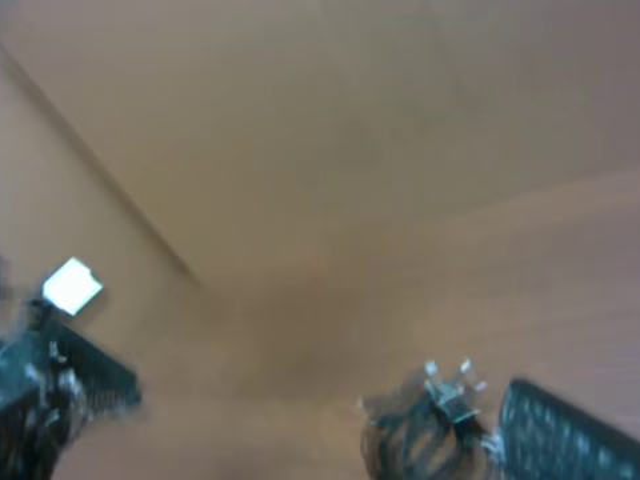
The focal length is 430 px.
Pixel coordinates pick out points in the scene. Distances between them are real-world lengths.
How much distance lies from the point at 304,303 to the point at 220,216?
0.338 m

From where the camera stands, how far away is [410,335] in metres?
0.589

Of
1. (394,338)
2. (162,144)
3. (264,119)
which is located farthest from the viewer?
(162,144)

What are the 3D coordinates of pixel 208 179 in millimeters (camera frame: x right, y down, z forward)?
(-241, -131, 922)

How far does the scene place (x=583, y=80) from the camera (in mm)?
570

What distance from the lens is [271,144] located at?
31.64 inches

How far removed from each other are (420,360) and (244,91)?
525 mm

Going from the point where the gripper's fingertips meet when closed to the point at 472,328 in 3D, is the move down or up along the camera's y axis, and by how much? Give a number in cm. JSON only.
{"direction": "down", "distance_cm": 7.4}

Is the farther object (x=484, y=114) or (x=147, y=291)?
(x=147, y=291)

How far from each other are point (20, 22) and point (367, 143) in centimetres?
74.2

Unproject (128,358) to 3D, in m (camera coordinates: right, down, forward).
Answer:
(-0.450, 0.278, 0.988)

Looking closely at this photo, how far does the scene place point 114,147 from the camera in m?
0.966

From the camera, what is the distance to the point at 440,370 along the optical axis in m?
0.521

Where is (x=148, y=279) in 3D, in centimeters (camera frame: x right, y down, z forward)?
(-46.8, 10.7, 115.3)

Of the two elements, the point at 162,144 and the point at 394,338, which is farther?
the point at 162,144

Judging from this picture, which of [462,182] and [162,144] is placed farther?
[162,144]

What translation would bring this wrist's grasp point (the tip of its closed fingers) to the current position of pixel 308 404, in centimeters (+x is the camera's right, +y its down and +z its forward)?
(-1.0, 18.9, 49.3)

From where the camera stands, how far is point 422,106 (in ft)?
2.170

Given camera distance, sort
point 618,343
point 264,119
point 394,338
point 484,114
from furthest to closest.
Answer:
1. point 264,119
2. point 484,114
3. point 394,338
4. point 618,343

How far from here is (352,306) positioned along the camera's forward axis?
2.294 ft

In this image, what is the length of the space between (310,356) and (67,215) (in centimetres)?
73.5

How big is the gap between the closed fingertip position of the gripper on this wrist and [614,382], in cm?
43.4

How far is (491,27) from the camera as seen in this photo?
56.4cm

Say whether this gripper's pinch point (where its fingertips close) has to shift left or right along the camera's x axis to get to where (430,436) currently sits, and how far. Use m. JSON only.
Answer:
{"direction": "right", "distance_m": 0.122}

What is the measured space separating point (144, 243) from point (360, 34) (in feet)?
2.715

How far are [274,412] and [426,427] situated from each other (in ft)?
0.743

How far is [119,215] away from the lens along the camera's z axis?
1.125m
